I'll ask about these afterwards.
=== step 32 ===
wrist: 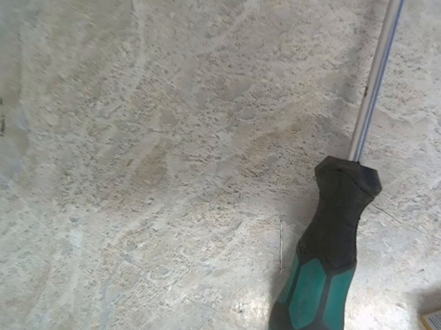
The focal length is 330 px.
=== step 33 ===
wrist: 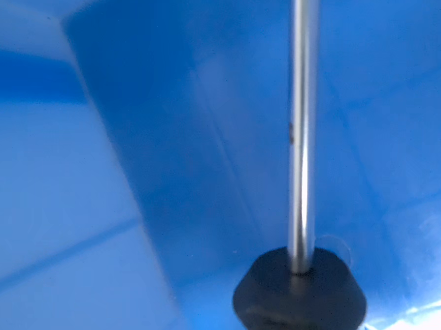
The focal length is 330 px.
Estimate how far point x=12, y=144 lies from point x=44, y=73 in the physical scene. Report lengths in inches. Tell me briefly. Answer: Around 1.0 inches, point to point.
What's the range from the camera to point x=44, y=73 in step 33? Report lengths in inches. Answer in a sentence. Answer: That's 4.9 inches.
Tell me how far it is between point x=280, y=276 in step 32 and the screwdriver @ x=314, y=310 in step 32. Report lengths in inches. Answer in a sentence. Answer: It comes to 1.2 inches.
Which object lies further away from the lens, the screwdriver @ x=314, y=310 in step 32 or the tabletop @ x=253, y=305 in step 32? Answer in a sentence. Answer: The more distant is the tabletop.
